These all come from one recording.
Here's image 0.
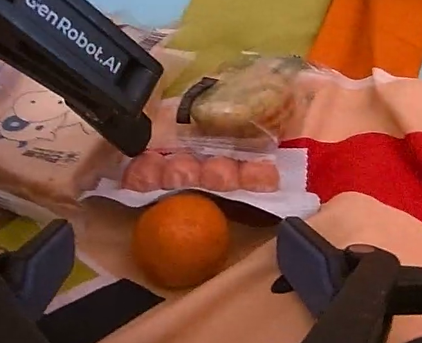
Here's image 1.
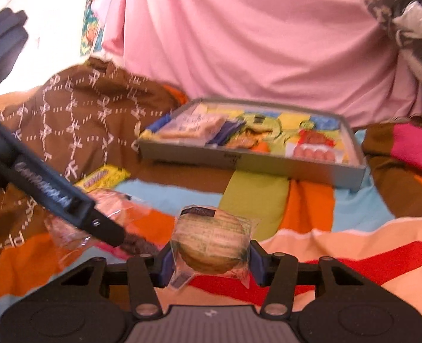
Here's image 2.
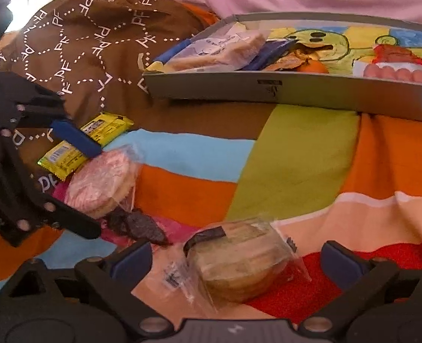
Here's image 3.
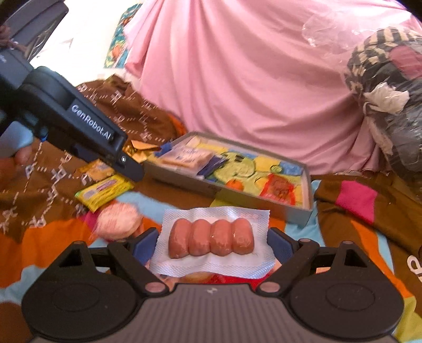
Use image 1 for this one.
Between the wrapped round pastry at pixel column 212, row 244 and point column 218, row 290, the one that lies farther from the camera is point column 218, row 290.
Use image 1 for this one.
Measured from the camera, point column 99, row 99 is 432 millimeters away.
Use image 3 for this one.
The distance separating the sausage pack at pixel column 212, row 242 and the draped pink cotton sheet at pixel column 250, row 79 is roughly 559 millimeters.
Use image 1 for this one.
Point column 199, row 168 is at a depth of 327 millimeters.
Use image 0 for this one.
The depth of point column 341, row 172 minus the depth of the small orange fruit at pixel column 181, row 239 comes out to 39 millimeters.
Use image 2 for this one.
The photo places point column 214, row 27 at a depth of 418 millimeters.
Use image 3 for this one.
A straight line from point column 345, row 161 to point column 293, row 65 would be 335 millimeters long.
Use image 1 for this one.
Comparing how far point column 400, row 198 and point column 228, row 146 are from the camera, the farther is point column 228, row 146.
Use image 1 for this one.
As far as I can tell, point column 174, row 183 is 307 millimeters from the camera.
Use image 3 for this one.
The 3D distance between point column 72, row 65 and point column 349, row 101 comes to 1238 millimeters.
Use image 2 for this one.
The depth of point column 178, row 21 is 392 millimeters.
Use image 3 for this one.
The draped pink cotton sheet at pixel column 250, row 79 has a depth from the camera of 535 millimeters.
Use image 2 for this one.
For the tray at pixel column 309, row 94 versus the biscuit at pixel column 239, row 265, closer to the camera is the biscuit.
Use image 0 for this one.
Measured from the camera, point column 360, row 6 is 246 millimeters away.
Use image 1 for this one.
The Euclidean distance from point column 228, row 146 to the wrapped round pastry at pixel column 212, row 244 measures 223 millimeters.
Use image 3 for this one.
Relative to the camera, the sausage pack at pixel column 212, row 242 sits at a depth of 121 millimeters.
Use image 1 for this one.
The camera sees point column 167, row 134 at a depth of 351 millimeters.
